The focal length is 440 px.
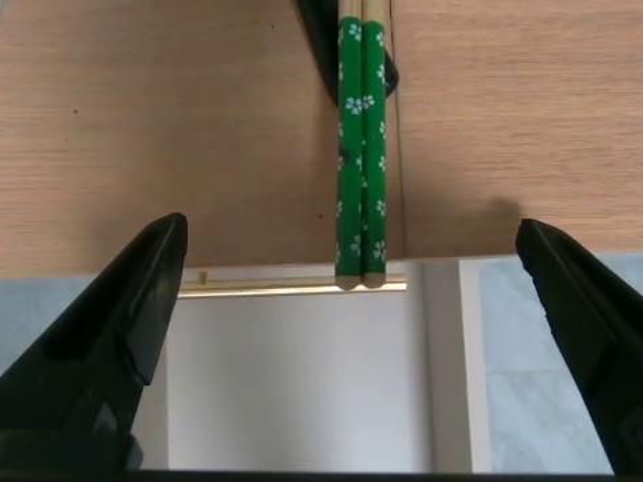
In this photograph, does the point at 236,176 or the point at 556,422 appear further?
the point at 556,422

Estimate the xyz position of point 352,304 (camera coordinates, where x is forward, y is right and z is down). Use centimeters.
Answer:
(55.3, 4.0, 8.0)

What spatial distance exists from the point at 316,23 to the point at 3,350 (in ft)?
3.41

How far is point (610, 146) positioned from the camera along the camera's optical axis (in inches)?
6.30

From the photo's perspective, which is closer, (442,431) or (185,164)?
(185,164)

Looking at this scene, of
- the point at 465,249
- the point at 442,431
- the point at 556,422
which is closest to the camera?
the point at 465,249

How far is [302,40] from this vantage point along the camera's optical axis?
0.17 meters

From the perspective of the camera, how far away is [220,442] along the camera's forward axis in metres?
0.54

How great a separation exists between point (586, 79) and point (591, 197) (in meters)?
0.04

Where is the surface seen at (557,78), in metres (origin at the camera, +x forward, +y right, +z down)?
(0.166, 0.090, -0.062)

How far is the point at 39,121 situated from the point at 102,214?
0.141 ft

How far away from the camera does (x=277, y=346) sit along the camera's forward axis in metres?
0.56

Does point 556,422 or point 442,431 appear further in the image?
point 556,422

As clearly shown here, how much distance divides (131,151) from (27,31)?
2.39 inches

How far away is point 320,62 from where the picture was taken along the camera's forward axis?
161 mm

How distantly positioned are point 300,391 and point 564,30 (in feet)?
1.60

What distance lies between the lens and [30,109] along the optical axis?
6.34 inches

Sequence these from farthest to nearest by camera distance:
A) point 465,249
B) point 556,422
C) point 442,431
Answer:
point 556,422 → point 442,431 → point 465,249

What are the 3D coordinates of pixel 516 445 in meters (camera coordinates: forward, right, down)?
(0.913, 0.409, 0.429)

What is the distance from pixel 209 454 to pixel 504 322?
2.084 ft

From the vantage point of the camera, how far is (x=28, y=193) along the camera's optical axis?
15.8cm

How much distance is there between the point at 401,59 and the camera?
0.17 metres

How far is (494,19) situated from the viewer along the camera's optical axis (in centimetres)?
17.1
